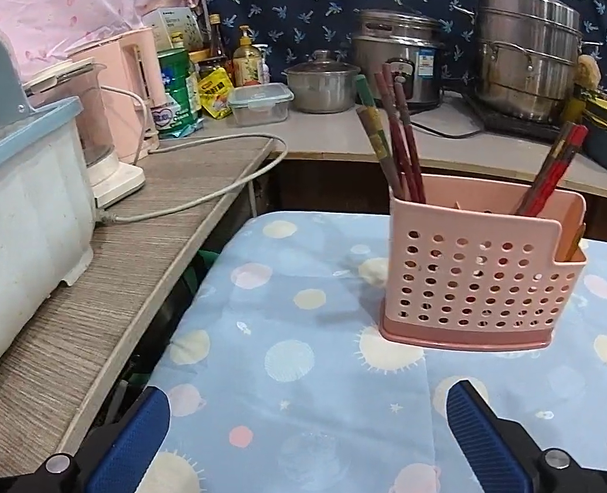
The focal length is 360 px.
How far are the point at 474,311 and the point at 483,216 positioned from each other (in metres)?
0.097

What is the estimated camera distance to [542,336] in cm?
29.6

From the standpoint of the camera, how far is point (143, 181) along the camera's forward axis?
0.498 m

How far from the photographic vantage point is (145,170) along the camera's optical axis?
0.566 metres

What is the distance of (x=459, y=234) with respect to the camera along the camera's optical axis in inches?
9.93

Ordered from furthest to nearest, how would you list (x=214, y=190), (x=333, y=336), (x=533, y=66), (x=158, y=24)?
(x=158, y=24) → (x=533, y=66) → (x=214, y=190) → (x=333, y=336)

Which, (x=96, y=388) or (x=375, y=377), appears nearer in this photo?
(x=96, y=388)

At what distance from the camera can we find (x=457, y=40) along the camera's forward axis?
0.949 m

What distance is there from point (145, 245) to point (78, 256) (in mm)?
79

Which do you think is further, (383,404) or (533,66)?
(533,66)

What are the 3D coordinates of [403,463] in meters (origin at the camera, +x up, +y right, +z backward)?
(-0.162, 0.076, -0.229)

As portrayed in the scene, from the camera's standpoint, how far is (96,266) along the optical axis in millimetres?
356

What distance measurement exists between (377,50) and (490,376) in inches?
30.99

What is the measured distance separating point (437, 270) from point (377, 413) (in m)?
0.128

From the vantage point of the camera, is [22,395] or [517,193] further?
[517,193]

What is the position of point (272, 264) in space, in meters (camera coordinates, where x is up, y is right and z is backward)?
(-0.022, -0.038, -0.437)

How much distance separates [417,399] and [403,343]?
6.4cm

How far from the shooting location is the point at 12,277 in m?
0.229

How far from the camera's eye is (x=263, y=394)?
0.956ft

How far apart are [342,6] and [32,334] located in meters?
1.154

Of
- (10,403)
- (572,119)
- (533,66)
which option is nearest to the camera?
(10,403)

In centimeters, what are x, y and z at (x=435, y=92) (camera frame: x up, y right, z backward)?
(41.5, 34.6, -85.2)

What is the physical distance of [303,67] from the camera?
811 millimetres
